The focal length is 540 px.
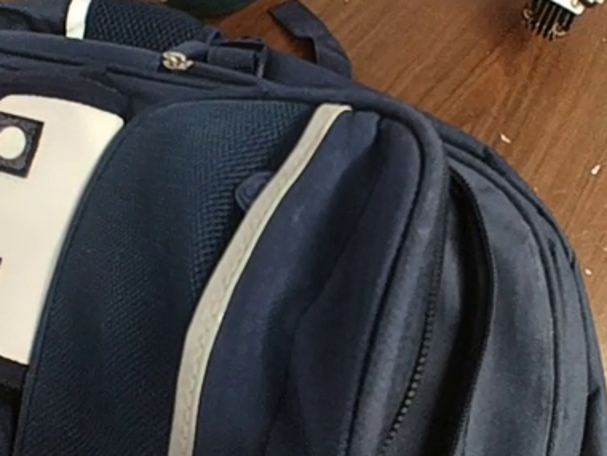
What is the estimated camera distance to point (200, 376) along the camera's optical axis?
0.137m

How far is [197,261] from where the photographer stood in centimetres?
17.4

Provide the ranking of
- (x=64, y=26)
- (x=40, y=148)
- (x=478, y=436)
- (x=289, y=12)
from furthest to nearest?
(x=289, y=12), (x=64, y=26), (x=40, y=148), (x=478, y=436)

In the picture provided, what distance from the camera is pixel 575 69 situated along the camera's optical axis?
36.3cm

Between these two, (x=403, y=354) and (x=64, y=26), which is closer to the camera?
(x=403, y=354)

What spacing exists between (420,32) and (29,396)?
343 millimetres

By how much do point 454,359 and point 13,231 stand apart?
0.182 meters

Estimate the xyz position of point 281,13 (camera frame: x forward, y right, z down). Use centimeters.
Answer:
(37.8, -1.7, -15.8)

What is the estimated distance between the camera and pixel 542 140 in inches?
13.32

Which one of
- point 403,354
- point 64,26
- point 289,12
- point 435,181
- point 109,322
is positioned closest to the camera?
point 403,354

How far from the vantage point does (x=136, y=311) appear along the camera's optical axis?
7.21 inches

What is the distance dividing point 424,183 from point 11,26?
256 millimetres

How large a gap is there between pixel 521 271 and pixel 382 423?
111 millimetres

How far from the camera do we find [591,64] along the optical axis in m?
0.367

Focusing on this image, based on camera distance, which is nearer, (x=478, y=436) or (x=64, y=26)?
(x=478, y=436)

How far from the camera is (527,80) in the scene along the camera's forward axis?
358 mm

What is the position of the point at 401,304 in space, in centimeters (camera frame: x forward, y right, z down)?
(9.9, 1.8, 1.4)

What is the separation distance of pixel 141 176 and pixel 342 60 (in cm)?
20.5

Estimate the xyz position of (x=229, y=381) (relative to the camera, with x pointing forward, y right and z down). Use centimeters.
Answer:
(13.3, -1.9, 3.9)

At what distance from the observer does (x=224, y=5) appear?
0.350 metres

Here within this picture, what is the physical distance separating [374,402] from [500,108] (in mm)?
308

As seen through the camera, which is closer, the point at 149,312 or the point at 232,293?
the point at 232,293

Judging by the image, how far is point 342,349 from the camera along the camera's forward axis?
0.105 meters
